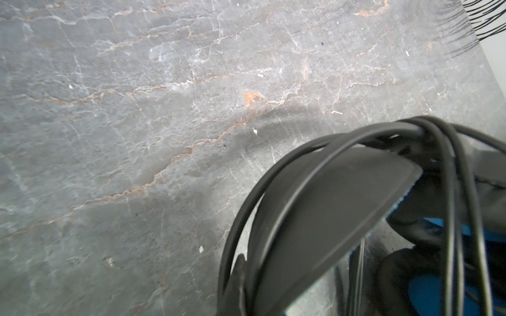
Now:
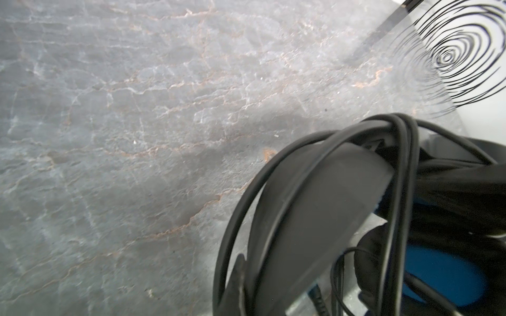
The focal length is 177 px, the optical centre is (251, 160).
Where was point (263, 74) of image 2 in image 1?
[239, 0]
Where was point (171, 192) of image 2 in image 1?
[127, 145]
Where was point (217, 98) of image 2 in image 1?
[179, 30]
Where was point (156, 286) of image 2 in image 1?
[117, 254]
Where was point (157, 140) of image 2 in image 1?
[102, 84]
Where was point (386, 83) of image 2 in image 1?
[397, 11]
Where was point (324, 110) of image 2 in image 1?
[320, 44]
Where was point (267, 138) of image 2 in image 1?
[248, 78]
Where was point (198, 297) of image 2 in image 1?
[171, 263]
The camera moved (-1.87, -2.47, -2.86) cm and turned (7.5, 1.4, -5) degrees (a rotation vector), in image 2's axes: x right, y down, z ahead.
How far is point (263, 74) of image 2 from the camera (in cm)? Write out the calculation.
In image 1: (239, 0)
Lens distortion: small, but non-square pixels can throw off triangulation
Depth by eye ≈ 22.1 cm
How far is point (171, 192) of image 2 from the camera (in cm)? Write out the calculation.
In image 1: (127, 145)
Lens distortion: small
Corrected for the turn = (127, 145) rotated by (-7.5, -1.4, 5) degrees = (122, 157)
Shift in x = 122 − 171 = -49 px
Pixels from centre = 122 − 251 = -129 px
Depth = (focal length × move right − pixels from centre × move ahead) / shift = (177 × (-1.87) − (-129) × (-2.86)) / (-49) = (-330.99 − 368.94) / (-49) = -699.93 / (-49) = 14.3 cm
